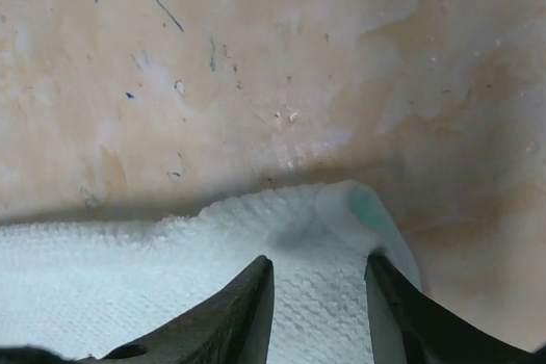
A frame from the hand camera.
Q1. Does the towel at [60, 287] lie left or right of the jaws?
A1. It's left for the towel.

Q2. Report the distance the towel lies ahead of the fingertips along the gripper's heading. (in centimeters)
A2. Around 3.6 centimeters to go.

